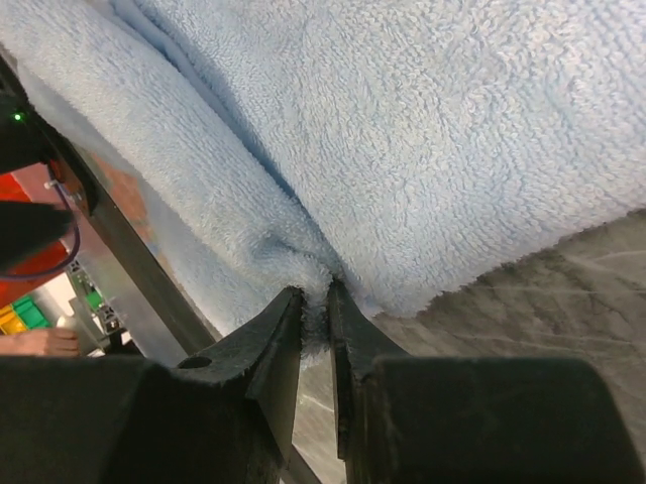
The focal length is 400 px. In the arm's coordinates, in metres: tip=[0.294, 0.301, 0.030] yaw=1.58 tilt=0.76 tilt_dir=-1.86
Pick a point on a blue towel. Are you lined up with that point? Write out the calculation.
Blue towel: pixel (402, 146)
Spot straight below the gripper: (329, 279)
Gap right in the image ≈ 0.023 m
Gap up in the image ≈ 0.061 m
Image right, in the arm's axes = (cos(yaw), sin(yaw)) = (cos(1.58), sin(1.58)) = (-0.009, 1.000)
Image up, in the arm's axes = (-sin(yaw), cos(yaw)) = (-1.000, -0.009)
Move = gap right * image right + gap up * image up = 0.023 * (-0.009, 1.000) + 0.061 * (-1.000, -0.009) = (-0.061, 0.022) m
New position = tip + move = (0.294, 0.301) + (-0.061, 0.022) = (0.233, 0.323) m
Distance to move = sqrt((-0.061)^2 + 0.022^2) = 0.065 m
Lined up (within 0.02 m)? 0.065 >= 0.02, so no
